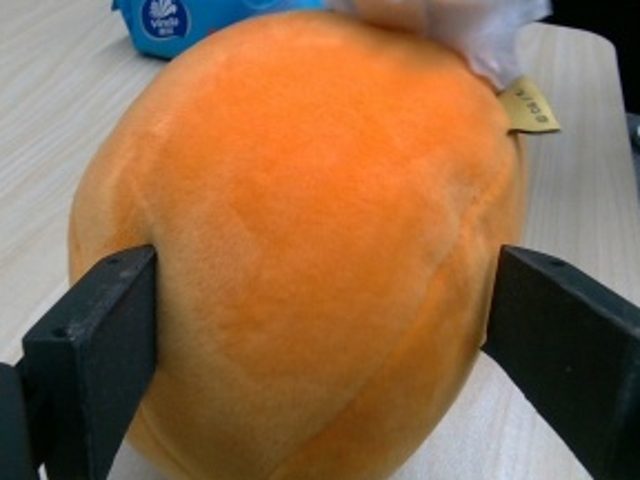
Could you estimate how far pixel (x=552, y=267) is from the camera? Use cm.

8.4

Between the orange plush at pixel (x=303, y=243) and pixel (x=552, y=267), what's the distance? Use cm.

4.3

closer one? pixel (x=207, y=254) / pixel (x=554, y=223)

pixel (x=207, y=254)

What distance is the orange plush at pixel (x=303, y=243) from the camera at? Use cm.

7.3

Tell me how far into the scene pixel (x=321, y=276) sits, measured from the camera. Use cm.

7.3

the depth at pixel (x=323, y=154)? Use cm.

7.7

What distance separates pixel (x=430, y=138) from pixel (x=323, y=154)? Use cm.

1.9

